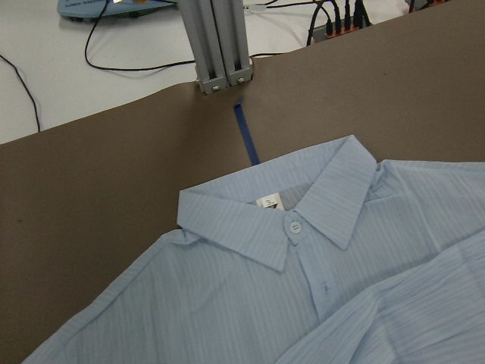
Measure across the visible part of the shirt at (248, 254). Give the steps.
Real size: about 18.6 cm
Edge pixels: (204, 183), (302, 338)
Apparent size = sqrt((302 - 204)^2 + (338 - 183)^2) = 183 px
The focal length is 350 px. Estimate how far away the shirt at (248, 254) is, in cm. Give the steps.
Depth = focal length * real size / apparent size = 350 * 18.6 / 183 = 35.6 cm
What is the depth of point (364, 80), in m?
0.429
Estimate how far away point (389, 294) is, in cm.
32.6
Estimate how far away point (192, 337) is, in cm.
33.0
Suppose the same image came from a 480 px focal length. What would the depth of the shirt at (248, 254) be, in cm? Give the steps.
Depth = focal length * real size / apparent size = 480 * 18.6 / 183 = 48.8 cm
